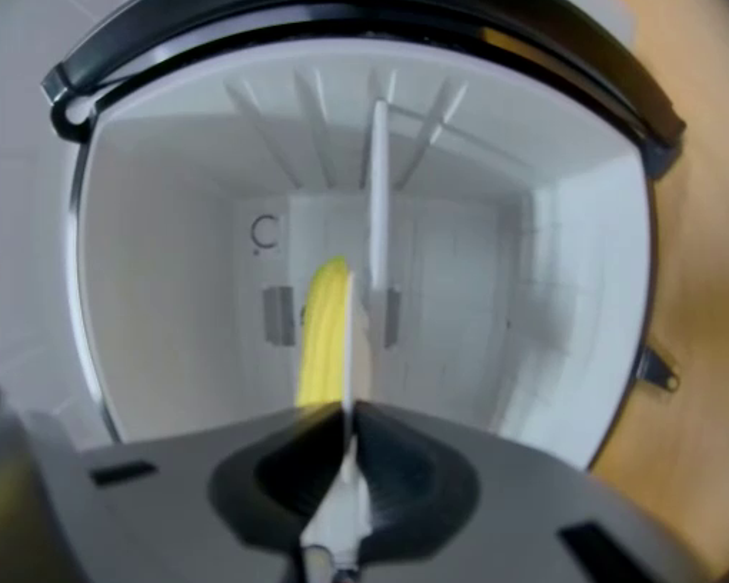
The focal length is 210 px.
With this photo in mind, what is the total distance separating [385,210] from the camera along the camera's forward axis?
12.5 cm

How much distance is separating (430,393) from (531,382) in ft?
0.468

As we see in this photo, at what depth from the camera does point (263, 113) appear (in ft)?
0.336

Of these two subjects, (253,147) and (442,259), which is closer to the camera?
(253,147)

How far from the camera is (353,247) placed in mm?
276

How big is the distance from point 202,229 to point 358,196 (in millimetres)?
190

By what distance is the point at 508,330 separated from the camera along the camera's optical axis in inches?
10.35

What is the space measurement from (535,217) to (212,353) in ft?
1.334

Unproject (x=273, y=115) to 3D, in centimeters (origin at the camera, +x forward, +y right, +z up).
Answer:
(10.6, -5.4, 11.1)

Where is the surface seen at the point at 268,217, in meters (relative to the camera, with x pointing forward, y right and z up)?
(0.263, -0.128, 0.100)

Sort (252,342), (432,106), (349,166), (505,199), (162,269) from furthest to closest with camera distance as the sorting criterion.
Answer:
(252,342) > (505,199) > (349,166) > (162,269) > (432,106)

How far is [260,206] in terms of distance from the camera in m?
0.260

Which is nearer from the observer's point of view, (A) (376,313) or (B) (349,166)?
(A) (376,313)

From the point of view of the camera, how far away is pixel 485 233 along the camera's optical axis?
274mm

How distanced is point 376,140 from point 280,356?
0.937 ft

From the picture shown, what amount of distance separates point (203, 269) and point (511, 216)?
1.237 ft

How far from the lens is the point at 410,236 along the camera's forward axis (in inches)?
10.69

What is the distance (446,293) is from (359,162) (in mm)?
196

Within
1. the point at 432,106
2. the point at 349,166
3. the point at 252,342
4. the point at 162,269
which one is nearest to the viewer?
the point at 432,106

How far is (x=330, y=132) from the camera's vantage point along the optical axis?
13.2 cm

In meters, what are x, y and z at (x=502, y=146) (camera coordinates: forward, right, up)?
(0.134, 0.107, 0.111)

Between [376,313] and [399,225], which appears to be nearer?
[376,313]

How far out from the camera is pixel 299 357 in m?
0.291
